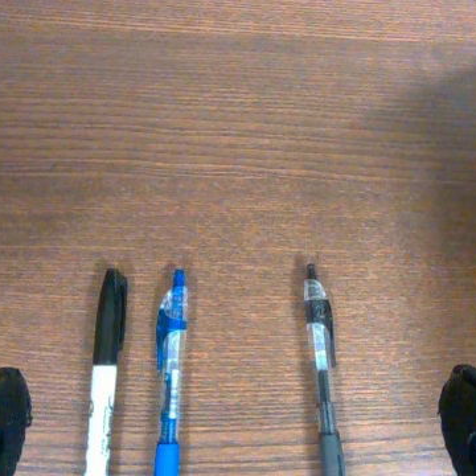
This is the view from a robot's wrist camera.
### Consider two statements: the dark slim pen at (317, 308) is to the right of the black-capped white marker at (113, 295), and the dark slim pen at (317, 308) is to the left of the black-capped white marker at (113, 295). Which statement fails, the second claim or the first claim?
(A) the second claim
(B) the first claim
(A)

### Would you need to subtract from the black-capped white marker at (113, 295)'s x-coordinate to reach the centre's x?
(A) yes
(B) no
(B)

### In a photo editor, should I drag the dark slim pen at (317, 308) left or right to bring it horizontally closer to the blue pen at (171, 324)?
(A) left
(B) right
(A)

